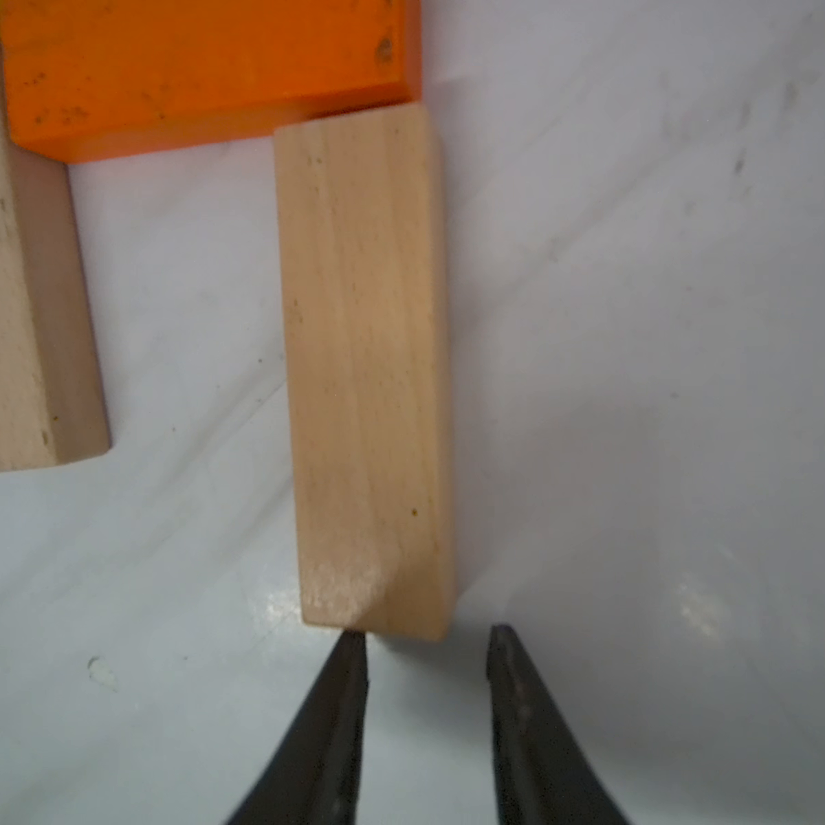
How much should the end effector move right or left, up or down, and forward or back to get to the orange block at (x=124, y=75), in inches?

left by 2.4 in, up by 3.9 in and forward by 1.8 in

